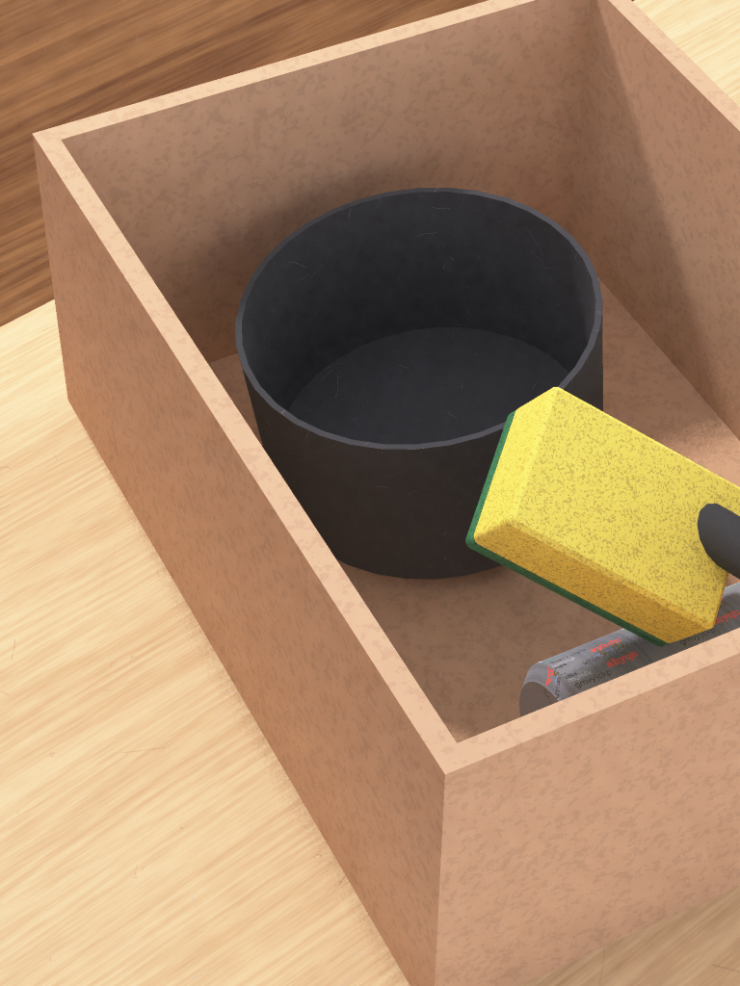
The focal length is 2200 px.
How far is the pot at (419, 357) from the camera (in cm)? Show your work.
Real size ≈ 19.2 cm
Edge pixels: (419, 188), (419, 578)
Size in the image = 578 - 188 = 390 px
Depth = focal length * real size / size in the image = 2200 * 19.2 / 390 = 108.3 cm
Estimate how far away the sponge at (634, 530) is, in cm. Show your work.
Real size ≈ 10.6 cm
Edge pixels: (494, 457), (727, 578)
Size in the image = sqrt((727 - 494)^2 + (578 - 457)^2) = 263 px
Depth = focal length * real size / size in the image = 2200 * 10.6 / 263 = 88.7 cm
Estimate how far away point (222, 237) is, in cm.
108.6
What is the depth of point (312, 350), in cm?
111.0
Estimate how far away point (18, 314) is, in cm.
162.6
